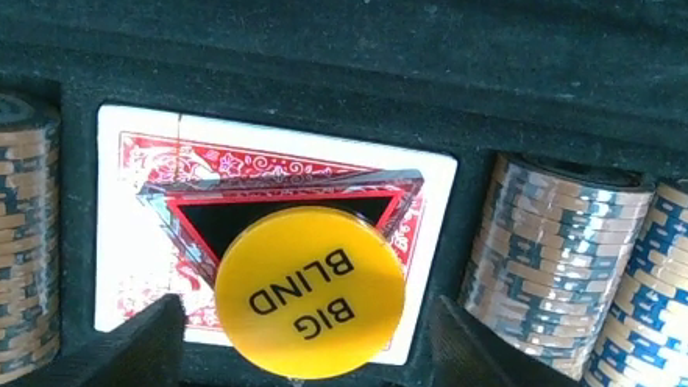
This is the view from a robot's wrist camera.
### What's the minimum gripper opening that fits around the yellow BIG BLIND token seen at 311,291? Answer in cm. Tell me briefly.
Maybe 4.8 cm.

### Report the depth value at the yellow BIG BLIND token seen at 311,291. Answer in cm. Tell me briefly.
Roughly 15.5 cm from the viewpoint.

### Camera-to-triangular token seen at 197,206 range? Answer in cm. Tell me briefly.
Roughly 15.2 cm.

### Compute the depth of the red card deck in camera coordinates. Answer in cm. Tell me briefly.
16.0 cm or so.

